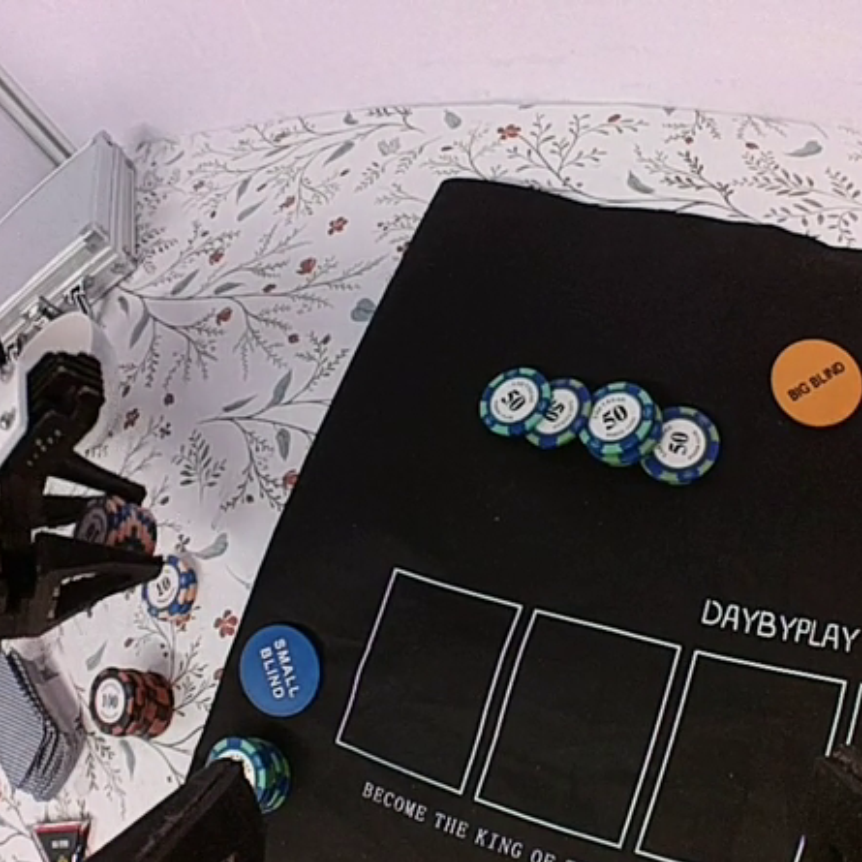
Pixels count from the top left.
Someone directly behind the camera, looking where it looks, wants to face the orange button @ [816, 376]. Should they turn right or left? Format: JSON
=> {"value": "right"}
To stack the blue button @ [281, 669] on top of the orange button @ [816, 376], which way across the picture must the blue button @ [281, 669] be moved, right or left? Format: JSON
=> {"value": "right"}
Which thirds line could the blue button @ [281, 669] reach without crossing the centre of the frame: left or right? Format: JSON
=> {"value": "left"}
If the picture were mirrored top-to-bottom, would the blue button @ [281, 669] then sit nearer the top edge than the orange button @ [816, 376]? Format: JSON
=> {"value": "yes"}
